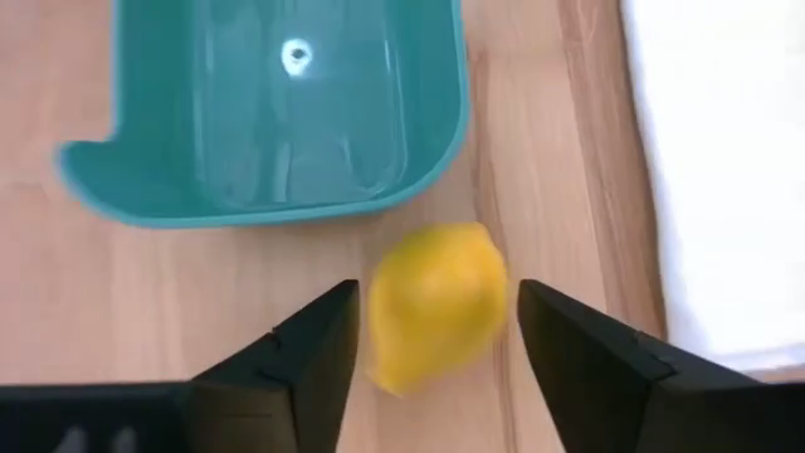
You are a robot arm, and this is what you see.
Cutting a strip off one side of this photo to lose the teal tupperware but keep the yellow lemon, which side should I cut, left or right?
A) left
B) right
A)
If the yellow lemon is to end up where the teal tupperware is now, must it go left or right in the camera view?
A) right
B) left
B)
